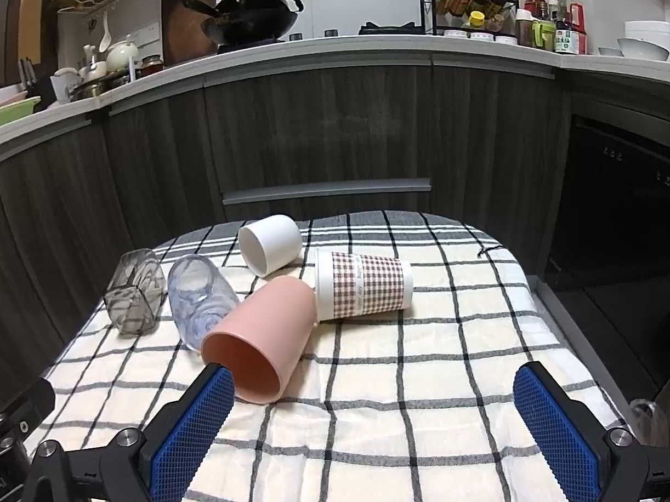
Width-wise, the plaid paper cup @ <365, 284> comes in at 5.9cm.
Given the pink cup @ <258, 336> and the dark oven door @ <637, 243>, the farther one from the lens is the dark oven door.
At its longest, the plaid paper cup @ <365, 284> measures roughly 9.5cm.
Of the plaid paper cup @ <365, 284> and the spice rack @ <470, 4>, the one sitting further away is the spice rack.
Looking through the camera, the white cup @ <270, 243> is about 38.4cm away.
